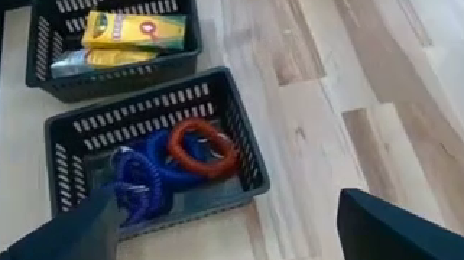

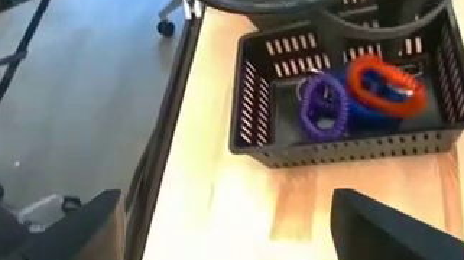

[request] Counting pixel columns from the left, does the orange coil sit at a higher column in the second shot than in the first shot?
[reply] Yes
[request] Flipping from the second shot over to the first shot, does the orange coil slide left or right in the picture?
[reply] Left
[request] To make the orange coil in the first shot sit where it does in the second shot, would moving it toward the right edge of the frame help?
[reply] Yes
